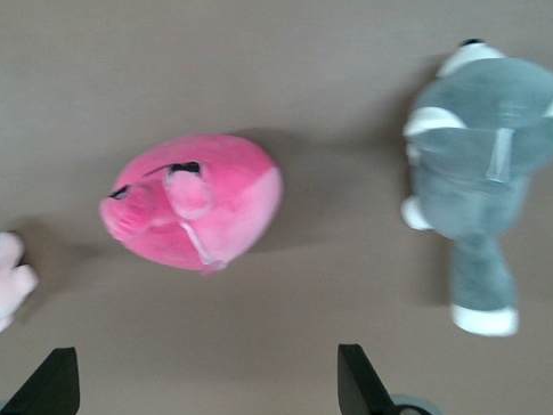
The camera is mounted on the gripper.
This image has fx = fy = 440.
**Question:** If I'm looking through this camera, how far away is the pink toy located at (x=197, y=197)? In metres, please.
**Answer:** 0.368 metres

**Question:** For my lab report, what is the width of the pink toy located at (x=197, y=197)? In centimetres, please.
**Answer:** 15.1 centimetres

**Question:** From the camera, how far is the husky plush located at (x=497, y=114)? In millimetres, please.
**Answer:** 330 millimetres

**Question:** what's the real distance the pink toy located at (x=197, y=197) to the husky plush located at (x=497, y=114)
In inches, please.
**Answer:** 9.5 inches

